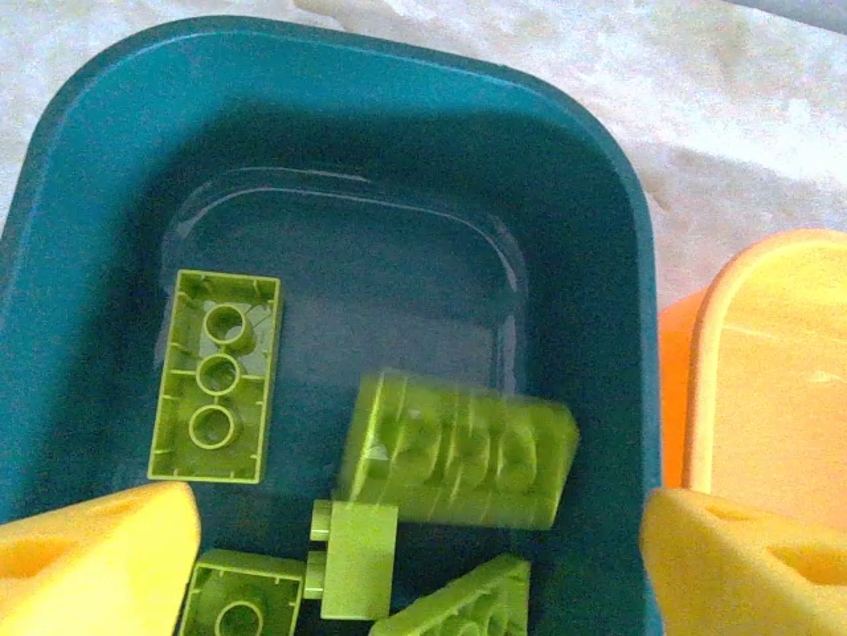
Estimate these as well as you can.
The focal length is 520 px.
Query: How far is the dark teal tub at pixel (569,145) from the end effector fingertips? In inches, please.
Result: The fingertips are 4.7in from the dark teal tub at pixel (569,145).
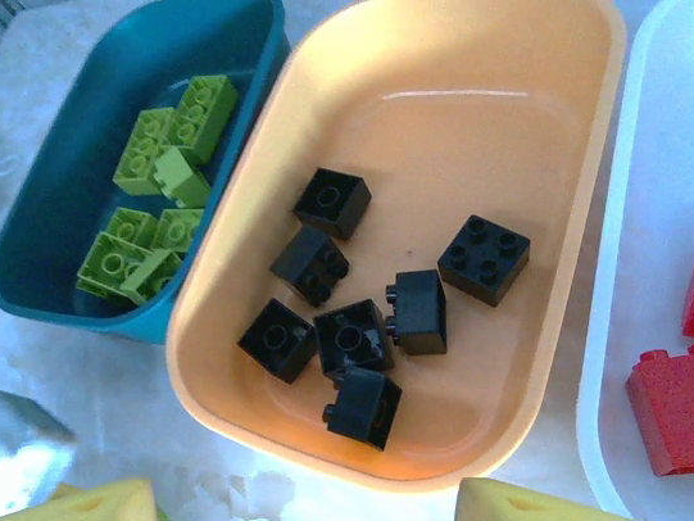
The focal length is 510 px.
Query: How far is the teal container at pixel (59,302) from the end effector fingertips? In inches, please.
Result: The fingertips are 12.0in from the teal container at pixel (59,302).
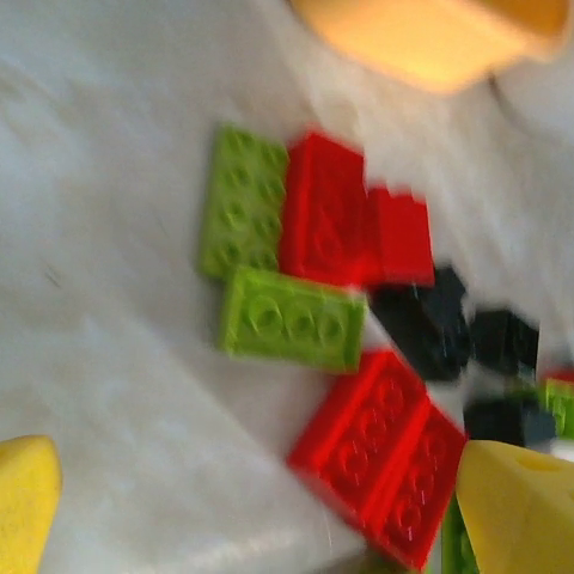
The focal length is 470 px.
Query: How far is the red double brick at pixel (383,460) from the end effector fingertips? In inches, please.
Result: The fingertips are 4.4in from the red double brick at pixel (383,460).
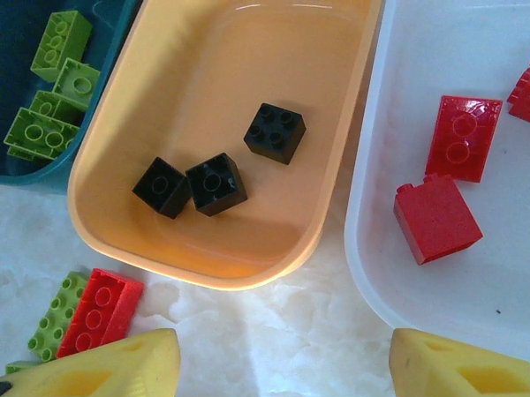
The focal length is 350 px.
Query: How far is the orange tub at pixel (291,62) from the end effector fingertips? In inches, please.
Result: The fingertips are 9.3in from the orange tub at pixel (291,62).
